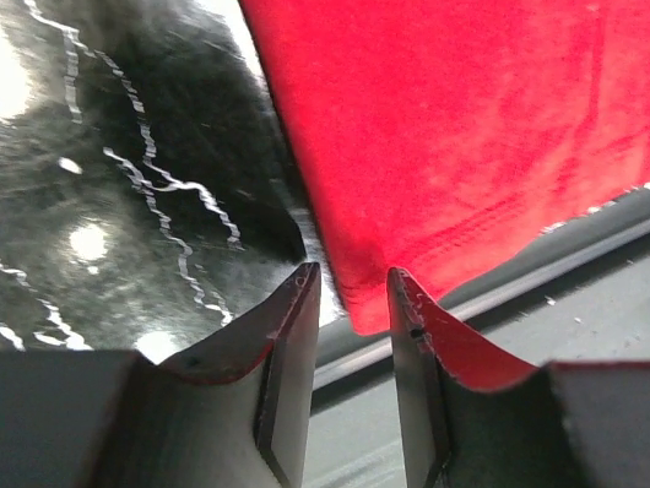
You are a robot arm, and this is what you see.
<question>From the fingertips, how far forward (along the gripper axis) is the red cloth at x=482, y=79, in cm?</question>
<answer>4.3 centimetres or so.</answer>
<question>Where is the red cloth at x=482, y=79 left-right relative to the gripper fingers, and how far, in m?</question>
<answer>It's 0.038 metres right.</answer>
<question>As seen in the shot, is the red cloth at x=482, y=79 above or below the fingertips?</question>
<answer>The red cloth at x=482, y=79 appears above the fingertips in the shot.</answer>
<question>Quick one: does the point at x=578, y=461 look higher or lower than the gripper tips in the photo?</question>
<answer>The point at x=578, y=461 is lower in the photo.</answer>
